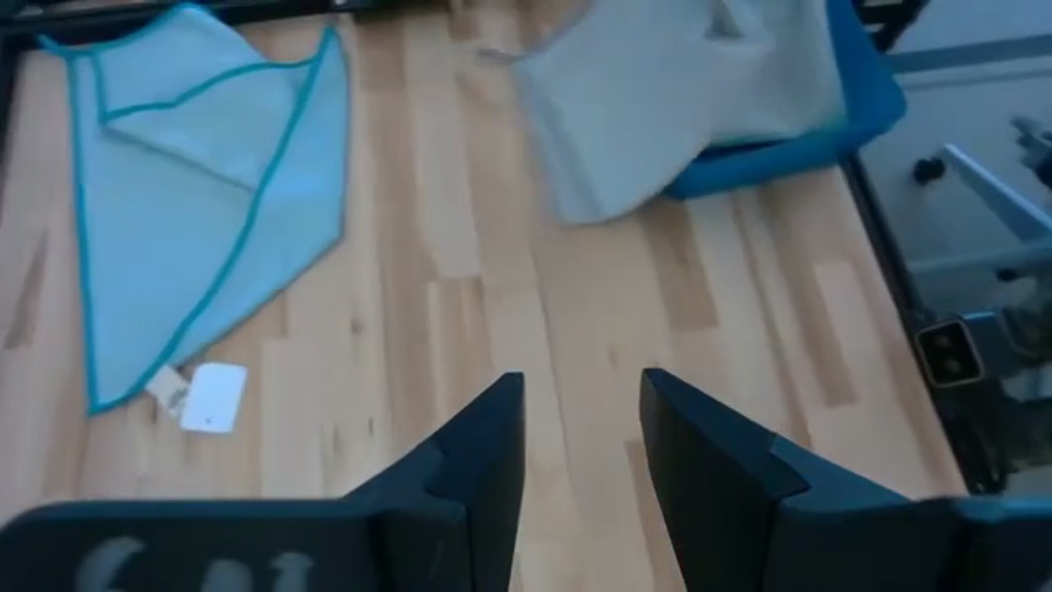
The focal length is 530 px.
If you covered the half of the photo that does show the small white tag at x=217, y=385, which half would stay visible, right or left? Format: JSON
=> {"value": "right"}
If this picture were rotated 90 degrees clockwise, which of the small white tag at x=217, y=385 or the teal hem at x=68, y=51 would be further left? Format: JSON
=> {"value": "the small white tag"}
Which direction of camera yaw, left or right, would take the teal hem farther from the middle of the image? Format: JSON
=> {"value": "right"}
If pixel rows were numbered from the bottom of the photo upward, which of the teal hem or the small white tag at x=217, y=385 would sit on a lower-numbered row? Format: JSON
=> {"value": "the small white tag"}
